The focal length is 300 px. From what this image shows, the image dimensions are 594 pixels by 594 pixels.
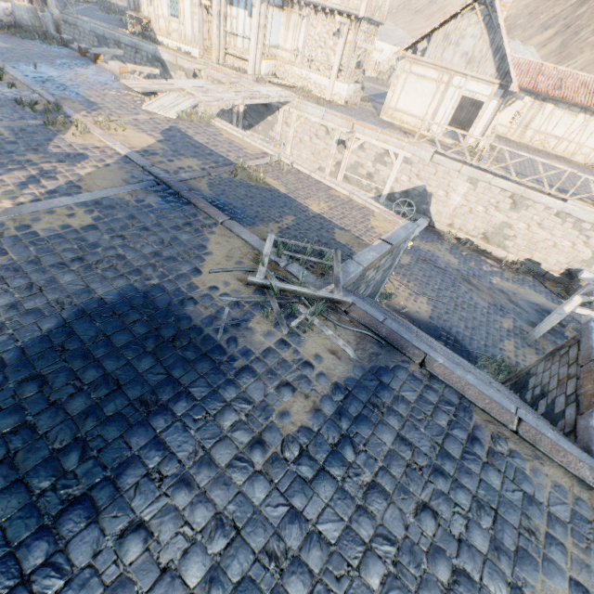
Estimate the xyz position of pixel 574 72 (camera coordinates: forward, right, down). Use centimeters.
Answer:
(2108, 1973, -1591)

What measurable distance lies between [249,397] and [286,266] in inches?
105

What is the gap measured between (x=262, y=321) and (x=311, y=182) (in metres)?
5.81

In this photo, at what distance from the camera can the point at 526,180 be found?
1438cm

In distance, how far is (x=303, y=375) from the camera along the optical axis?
13.3 ft

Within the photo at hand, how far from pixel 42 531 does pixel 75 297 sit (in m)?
2.77

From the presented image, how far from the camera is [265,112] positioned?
17.4 m

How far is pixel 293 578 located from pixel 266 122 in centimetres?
1987

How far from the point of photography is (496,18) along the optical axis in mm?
13414

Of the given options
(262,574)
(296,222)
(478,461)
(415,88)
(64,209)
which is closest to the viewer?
(262,574)

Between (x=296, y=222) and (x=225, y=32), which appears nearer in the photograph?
(x=296, y=222)

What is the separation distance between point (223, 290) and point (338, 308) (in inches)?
77.5

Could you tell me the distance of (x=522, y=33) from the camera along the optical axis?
5578cm

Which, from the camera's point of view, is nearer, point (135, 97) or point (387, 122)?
point (135, 97)

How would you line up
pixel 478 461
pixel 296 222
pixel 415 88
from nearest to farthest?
pixel 478 461
pixel 296 222
pixel 415 88

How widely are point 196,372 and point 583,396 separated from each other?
6.39 m

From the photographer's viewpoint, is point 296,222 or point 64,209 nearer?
point 64,209

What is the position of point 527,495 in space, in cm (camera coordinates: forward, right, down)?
(352, 273, 235)

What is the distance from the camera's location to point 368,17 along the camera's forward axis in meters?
15.9

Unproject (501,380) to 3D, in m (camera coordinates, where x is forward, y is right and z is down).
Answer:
(8.99, 6.20, 2.54)

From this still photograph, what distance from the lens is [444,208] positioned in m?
15.4

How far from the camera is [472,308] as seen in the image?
456 inches

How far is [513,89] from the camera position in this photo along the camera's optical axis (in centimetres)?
1377
